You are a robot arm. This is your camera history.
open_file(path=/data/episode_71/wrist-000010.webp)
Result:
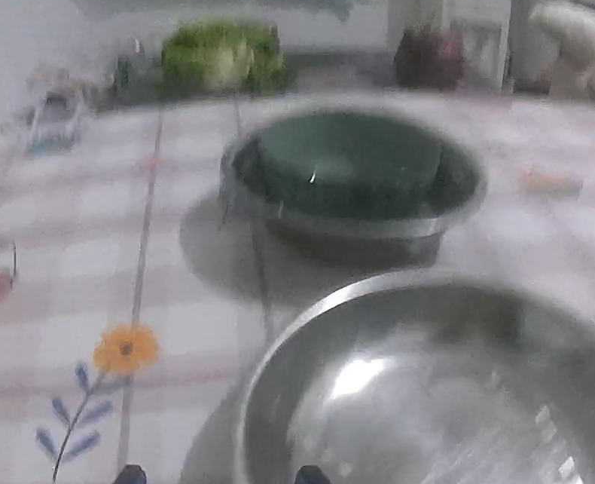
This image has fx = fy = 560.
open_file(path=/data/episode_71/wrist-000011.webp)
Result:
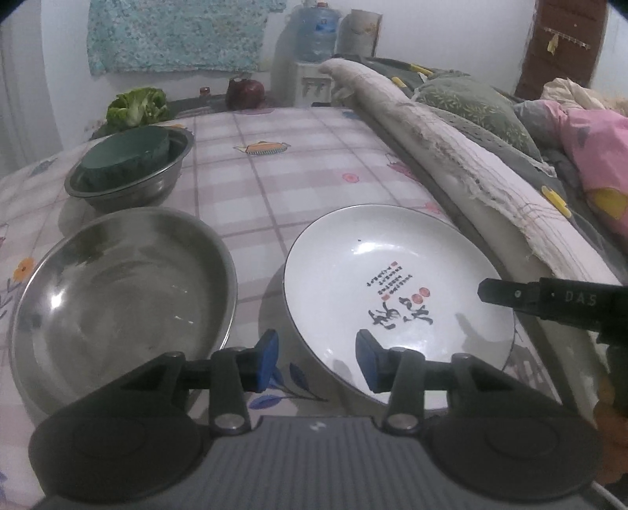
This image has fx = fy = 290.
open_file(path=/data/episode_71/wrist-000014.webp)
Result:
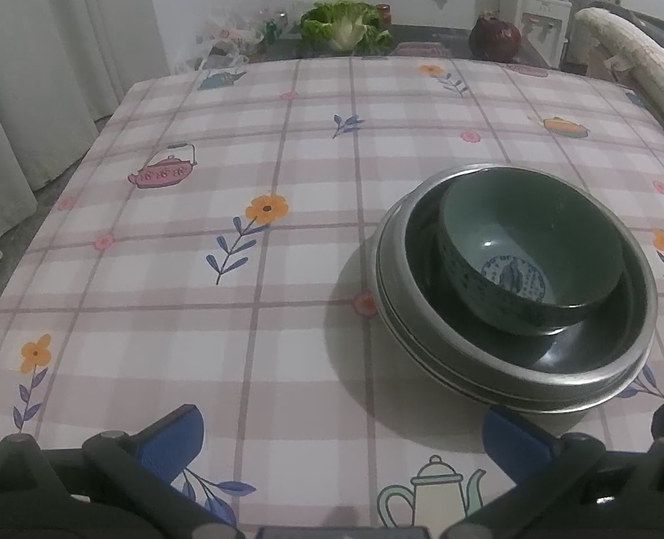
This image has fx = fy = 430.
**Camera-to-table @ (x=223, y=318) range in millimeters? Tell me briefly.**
The scene depth at the table @ (x=223, y=318) is 285 millimeters.

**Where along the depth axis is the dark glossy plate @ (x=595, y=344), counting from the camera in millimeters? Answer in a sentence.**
The scene depth at the dark glossy plate @ (x=595, y=344) is 223 millimeters.

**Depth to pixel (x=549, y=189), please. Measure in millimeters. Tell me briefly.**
The z-distance from the camera to pixel (x=549, y=189) is 264 millimeters.

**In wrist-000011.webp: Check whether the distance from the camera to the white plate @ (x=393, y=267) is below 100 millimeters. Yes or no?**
no

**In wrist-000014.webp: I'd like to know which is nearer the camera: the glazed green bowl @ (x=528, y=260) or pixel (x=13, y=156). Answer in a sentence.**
In the comparison between the glazed green bowl @ (x=528, y=260) and pixel (x=13, y=156), the closer to the camera is the glazed green bowl @ (x=528, y=260).

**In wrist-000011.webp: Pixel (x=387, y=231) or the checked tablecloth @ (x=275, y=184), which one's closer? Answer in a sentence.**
Of pixel (x=387, y=231) and the checked tablecloth @ (x=275, y=184), the one nearer the lens is pixel (x=387, y=231).

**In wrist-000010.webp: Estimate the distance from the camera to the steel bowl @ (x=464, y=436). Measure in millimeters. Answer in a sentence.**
The steel bowl @ (x=464, y=436) lies at roughly 241 millimeters from the camera.

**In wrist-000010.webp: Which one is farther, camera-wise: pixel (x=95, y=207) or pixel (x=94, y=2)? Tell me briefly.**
For pixel (x=95, y=207) versus pixel (x=94, y=2), the deeper object is pixel (x=94, y=2).

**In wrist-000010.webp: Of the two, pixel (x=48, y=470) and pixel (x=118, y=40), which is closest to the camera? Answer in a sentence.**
Looking at pixel (x=48, y=470) and pixel (x=118, y=40), what sits nearer the lens is pixel (x=48, y=470).

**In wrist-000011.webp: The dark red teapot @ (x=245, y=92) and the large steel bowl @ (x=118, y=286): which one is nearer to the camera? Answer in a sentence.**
Of the dark red teapot @ (x=245, y=92) and the large steel bowl @ (x=118, y=286), the lower depth value goes to the large steel bowl.

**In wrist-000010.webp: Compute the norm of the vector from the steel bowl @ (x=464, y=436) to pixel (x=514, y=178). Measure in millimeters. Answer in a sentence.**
The 3D distance between the steel bowl @ (x=464, y=436) and pixel (x=514, y=178) comes to 271 millimeters.

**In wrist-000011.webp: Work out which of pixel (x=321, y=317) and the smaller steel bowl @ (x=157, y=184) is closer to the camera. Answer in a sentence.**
Of the smaller steel bowl @ (x=157, y=184) and pixel (x=321, y=317), the one nearer the lens is pixel (x=321, y=317).

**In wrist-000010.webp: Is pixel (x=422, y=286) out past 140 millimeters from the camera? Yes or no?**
yes

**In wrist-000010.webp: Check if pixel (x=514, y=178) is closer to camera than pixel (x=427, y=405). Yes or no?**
no

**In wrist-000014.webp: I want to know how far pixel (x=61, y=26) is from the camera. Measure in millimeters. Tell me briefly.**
The distance between the lens and pixel (x=61, y=26) is 1209 millimeters.

